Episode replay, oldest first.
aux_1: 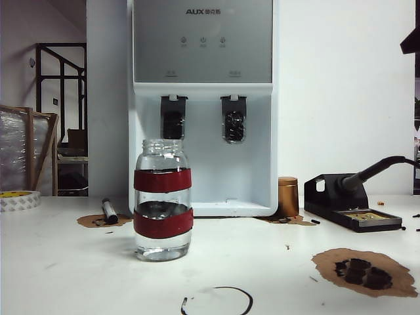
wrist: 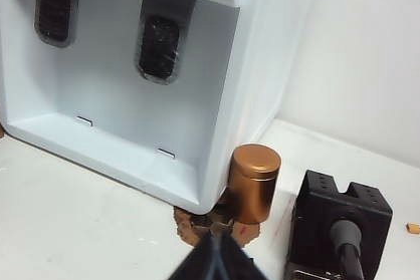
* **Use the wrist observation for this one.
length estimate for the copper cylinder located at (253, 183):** 8 centimeters
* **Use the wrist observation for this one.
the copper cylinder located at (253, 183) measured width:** 4 centimeters
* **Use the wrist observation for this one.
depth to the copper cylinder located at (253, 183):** 42 centimeters
